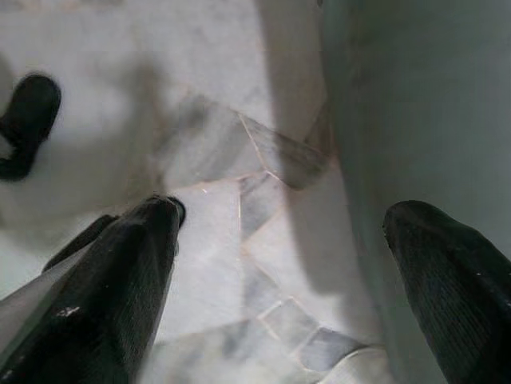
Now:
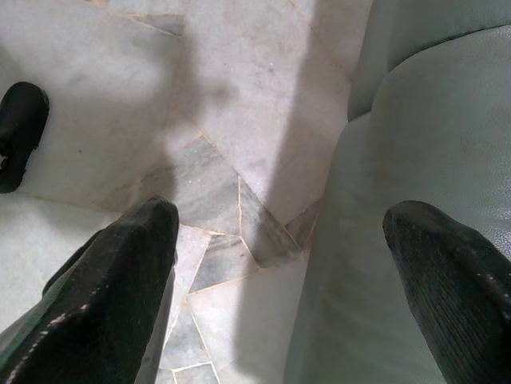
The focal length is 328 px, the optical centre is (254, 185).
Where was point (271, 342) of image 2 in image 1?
[338, 256]
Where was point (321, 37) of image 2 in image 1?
out of view
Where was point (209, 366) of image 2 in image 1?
[290, 300]
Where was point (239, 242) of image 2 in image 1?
[268, 175]
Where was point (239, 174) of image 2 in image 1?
[238, 112]
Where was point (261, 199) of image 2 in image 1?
[270, 127]
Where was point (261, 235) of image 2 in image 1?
[285, 160]
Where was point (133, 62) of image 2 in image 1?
[92, 49]
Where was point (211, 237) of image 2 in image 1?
[239, 182]
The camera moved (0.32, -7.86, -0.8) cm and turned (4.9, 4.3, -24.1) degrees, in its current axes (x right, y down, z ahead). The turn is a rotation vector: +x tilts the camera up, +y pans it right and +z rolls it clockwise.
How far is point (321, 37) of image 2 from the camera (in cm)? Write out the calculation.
In image 1: out of view, so can't triangulate
Estimated depth ≈ 67.1 cm
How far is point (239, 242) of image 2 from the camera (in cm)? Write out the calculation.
In image 1: (268, 175)
Lens distortion: small
Corrected for the turn = (268, 175) rotated by (-4.9, -4.3, 24.1) degrees = (241, 204)
Shift in y = 204 - 242 = -38 px
Pixels from centre = 204 - 185 = 19 px
Depth = (focal length · move down - pixels from centre · move ahead) / shift = (328 · (-7.86) - 19 · (-0.8)) / (-38) = (-2578.08 - (-15.2)) / (-38) = -2562.88 / (-38) = 67.4 cm
